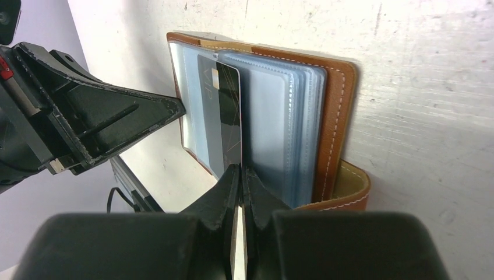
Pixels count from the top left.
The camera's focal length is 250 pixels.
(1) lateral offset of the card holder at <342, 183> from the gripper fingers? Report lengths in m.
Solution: 0.05 to the right
